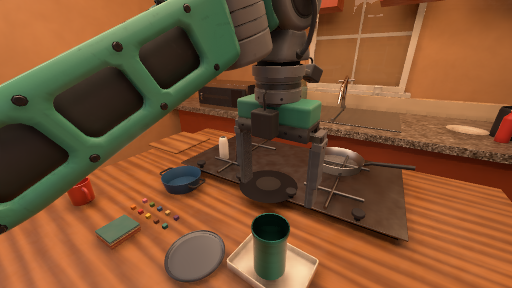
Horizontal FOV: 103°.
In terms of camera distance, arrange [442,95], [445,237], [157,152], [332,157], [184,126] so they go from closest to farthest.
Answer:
[445,237] < [332,157] < [157,152] < [442,95] < [184,126]

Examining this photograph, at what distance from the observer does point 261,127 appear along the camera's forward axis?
10.45 inches

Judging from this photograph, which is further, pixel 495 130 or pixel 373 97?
pixel 373 97

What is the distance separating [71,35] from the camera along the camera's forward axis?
192.3 cm

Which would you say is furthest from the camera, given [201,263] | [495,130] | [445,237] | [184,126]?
[184,126]

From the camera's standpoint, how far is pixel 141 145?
2.713 meters

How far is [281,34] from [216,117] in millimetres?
2400

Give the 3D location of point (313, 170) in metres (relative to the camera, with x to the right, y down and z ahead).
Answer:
(0.078, 0.036, 0.282)

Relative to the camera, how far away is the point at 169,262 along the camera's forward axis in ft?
2.028

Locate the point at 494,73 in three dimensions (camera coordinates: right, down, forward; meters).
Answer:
(2.250, -0.665, 1.952)

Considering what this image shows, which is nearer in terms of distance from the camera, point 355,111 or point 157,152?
point 157,152

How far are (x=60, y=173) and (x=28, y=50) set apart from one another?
2505 millimetres

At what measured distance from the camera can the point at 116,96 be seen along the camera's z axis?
14.1 cm

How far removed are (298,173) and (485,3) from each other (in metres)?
2.449

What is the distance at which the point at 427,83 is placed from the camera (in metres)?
2.224

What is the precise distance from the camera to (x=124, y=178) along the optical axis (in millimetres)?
1068

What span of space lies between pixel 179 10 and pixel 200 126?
2720mm

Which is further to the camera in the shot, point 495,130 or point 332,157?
point 495,130

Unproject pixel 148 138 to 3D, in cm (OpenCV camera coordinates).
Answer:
(-144.4, -7.4, 277.8)

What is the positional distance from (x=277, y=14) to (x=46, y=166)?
23.0 centimetres

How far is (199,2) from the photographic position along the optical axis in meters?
0.153

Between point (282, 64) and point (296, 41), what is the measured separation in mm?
28

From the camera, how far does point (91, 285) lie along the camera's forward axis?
1.842ft
